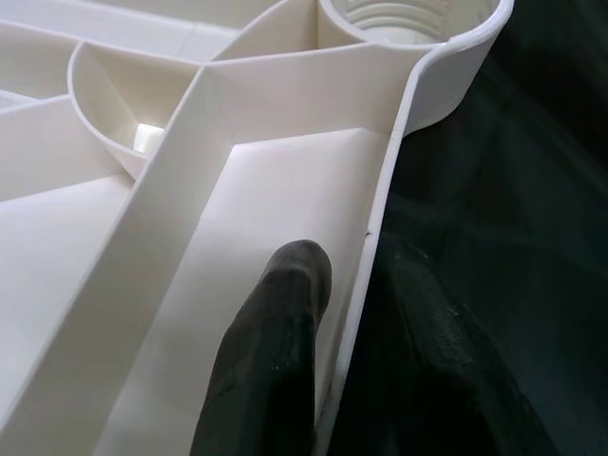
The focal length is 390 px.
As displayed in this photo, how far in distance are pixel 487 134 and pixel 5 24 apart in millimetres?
188

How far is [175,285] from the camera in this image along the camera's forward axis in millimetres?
130

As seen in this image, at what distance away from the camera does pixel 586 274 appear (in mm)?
113

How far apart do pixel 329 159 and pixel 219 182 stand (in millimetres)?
43

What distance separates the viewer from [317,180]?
5.64 inches

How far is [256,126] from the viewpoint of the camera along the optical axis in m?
0.152

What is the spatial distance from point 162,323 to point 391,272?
3.36 inches

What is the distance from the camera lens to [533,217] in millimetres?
123

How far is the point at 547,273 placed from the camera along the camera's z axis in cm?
11.4

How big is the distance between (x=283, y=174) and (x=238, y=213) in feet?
0.076

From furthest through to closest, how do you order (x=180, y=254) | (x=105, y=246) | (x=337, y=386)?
(x=180, y=254) > (x=105, y=246) > (x=337, y=386)

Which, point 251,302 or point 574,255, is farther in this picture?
point 574,255

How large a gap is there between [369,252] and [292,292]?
0.066ft

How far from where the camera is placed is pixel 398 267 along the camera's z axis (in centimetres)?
6.9

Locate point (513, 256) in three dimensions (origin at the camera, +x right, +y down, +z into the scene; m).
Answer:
(0.064, 0.009, 0.117)

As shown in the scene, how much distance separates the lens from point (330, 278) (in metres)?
0.089

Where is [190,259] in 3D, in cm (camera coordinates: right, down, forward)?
(-4.0, 1.1, 13.4)

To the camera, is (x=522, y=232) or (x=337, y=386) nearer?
(x=337, y=386)

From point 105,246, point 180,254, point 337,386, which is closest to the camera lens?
point 337,386

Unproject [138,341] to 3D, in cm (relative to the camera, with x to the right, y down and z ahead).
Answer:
(-5.2, 3.5, 11.8)

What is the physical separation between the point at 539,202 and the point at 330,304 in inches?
3.34

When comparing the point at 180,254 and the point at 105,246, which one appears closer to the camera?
the point at 105,246

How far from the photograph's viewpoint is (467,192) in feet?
0.421
